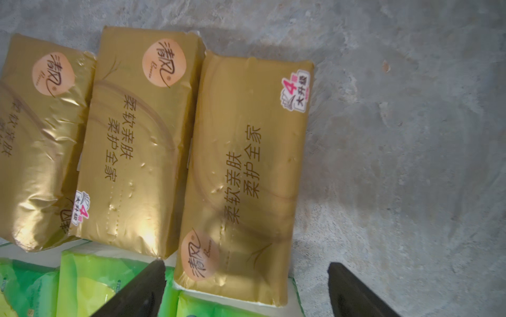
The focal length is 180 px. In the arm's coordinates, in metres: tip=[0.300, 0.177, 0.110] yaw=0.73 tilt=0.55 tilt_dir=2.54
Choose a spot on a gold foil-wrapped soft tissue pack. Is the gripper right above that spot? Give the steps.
Gold foil-wrapped soft tissue pack: at (129, 204)
Going straight down, the gripper lands at: (250, 252)
Gap right in the image ~ -0.087 m
Gap up in the image ~ 0.027 m
Image right, in the arm's axes = (cos(yaw), sin(yaw)) = (cos(0.73), sin(0.73)) = (0.745, 0.667)
Image up, in the arm's axes = (-sin(yaw), cos(yaw)) = (-0.667, 0.745)
Move = gap right * image right + gap up * image up = -0.087 * (0.745, 0.667) + 0.027 * (-0.667, 0.745) = (-0.083, -0.038) m
Target = tip + move = (0.300, 0.177) + (-0.083, -0.038) = (0.217, 0.139) m
Distance to move = sqrt((-0.083)**2 + (-0.038)**2) = 0.091 m
Lined up (within 0.02 m)? 0.091 >= 0.02, so no
